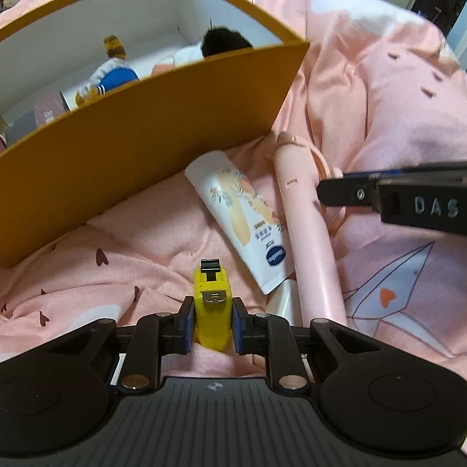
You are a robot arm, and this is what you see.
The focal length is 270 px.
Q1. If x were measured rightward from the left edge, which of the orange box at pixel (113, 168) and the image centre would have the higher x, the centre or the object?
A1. The centre.

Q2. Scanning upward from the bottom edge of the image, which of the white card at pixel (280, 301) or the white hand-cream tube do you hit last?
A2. The white hand-cream tube.

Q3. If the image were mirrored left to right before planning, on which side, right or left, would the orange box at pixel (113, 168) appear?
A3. Right.

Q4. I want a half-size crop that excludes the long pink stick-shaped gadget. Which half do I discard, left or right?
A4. Right.

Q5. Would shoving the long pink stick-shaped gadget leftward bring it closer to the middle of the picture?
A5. Yes.

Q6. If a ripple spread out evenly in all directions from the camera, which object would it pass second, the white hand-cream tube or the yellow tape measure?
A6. The white hand-cream tube.

